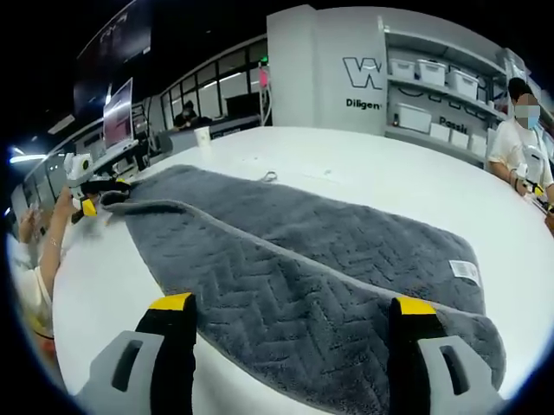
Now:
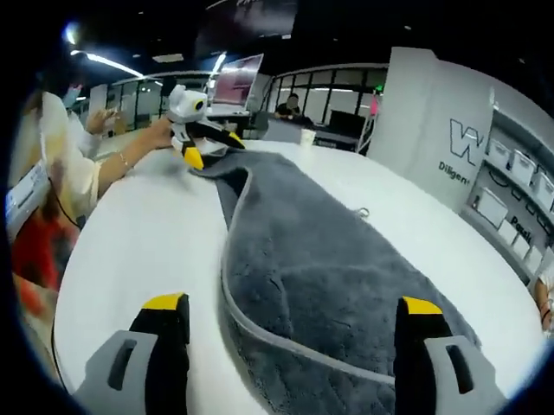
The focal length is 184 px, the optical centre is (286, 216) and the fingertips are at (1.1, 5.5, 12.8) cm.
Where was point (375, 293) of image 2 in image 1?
[304, 251]
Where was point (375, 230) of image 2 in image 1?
[285, 187]
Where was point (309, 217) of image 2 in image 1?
[217, 208]
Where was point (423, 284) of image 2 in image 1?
[364, 215]
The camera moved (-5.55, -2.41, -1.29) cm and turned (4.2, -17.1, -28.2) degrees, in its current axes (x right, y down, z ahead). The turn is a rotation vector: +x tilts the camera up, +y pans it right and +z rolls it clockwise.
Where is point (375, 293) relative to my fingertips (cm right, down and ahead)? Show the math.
In image 1: (304, 251)
Lens distortion: too large to triangulate
Depth ≈ 18.0 cm
Right of the camera ≈ 10.1 cm
Down from the camera ≈ 8.9 cm
From the fingertips = (right, down, depth) - fingertips = (10.1, 8.9, 18.0) - (1.1, 5.5, 12.8) = (9.0, 3.4, 5.2) cm
Between the fingers? no
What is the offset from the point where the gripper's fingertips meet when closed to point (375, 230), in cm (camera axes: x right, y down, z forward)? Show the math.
In image 1: (285, 187)
Lens distortion: too large to triangulate
Depth ≈ 30.0 cm
Right of the camera ≈ 15.7 cm
Down from the camera ≈ 2.5 cm
From the fingertips = (right, down, depth) - fingertips = (15.7, 2.5, 30.0) - (1.1, 5.5, 12.8) = (14.6, -3.0, 17.2) cm
Between the fingers? no
